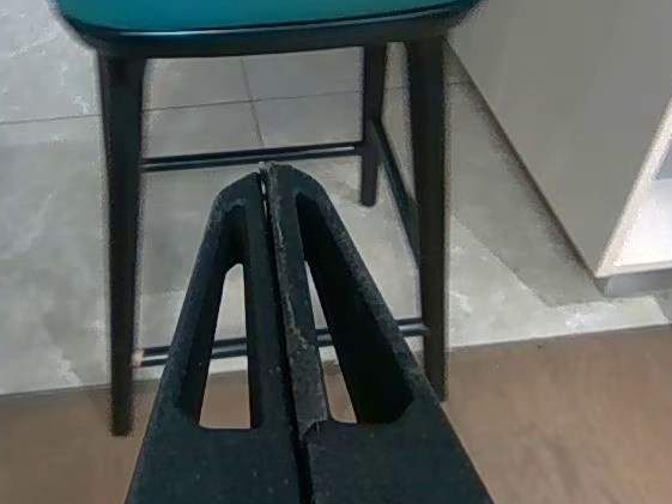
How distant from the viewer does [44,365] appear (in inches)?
38.46

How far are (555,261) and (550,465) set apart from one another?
331mm

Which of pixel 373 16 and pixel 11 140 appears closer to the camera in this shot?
pixel 373 16

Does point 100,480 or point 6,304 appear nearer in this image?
point 100,480

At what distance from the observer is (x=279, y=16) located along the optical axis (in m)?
0.556

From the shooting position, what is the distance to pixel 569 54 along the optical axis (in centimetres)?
102.5

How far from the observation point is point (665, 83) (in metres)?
0.846

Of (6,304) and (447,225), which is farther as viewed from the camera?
(6,304)

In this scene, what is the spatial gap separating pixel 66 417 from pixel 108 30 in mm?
556

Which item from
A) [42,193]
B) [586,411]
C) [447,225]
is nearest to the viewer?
[447,225]

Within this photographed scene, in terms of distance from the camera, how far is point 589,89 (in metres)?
0.993

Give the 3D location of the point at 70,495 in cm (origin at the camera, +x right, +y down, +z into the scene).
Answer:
(-30.8, 28.1, 86.3)

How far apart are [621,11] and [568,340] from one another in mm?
421

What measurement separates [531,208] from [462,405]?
0.385 metres

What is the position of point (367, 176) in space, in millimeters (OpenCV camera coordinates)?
(41, -115, 1184)

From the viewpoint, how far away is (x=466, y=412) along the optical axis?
99.3cm

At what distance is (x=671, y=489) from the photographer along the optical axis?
945mm

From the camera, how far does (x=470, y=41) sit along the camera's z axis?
1317 millimetres

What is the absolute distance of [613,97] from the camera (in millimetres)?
943

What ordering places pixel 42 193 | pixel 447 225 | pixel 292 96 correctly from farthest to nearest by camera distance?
pixel 292 96 → pixel 42 193 → pixel 447 225

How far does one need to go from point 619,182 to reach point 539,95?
0.221 metres

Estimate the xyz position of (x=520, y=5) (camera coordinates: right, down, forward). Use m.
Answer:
(0.255, -0.351, 1.135)

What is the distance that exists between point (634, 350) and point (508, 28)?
485 mm
